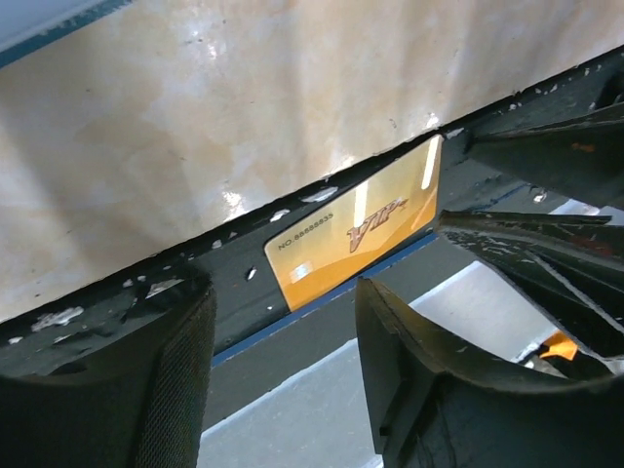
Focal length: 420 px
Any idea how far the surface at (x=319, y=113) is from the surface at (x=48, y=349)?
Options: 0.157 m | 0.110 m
0.110 m
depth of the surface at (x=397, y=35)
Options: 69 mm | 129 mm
129 mm
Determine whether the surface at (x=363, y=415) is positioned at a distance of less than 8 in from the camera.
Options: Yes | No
No
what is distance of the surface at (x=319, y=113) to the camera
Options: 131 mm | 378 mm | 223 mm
131 mm
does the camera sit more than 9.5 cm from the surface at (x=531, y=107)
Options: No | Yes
Yes
